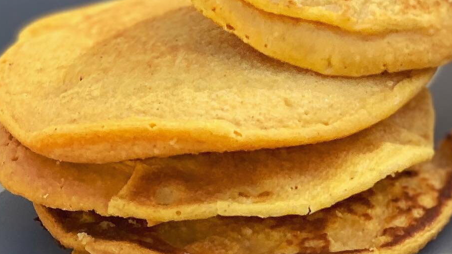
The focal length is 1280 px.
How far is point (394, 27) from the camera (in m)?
0.216
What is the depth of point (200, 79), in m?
0.209
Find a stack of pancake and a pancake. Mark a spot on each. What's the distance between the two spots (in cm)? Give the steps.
Stack of pancake: at (256, 42), depth ≈ 21.0 cm
Pancake: at (221, 175), depth ≈ 20.7 cm
Gap across the image ≈ 2.2 cm
Depth gap = 21.0 − 20.7 = 0.3 cm
Straight-line distance = √(gap across the image² + depth gap²) = √(2.2² + 0.3²) = 2.2 cm
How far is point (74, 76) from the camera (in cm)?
21.8
